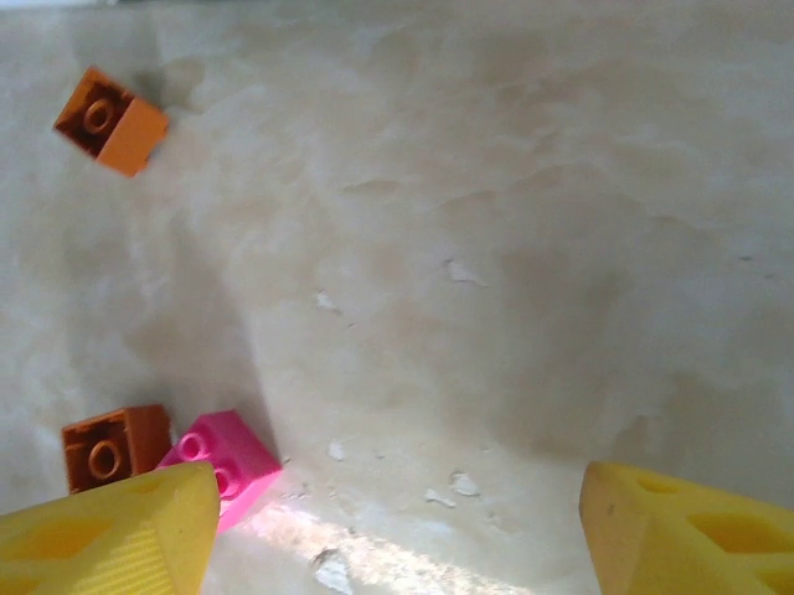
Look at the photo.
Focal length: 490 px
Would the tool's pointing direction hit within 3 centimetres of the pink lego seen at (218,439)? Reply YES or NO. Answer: NO
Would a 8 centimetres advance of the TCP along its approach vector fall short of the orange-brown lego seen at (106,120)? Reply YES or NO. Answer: YES
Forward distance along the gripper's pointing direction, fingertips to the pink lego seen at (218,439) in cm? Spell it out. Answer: six centimetres
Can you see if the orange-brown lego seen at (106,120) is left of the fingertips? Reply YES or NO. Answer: YES
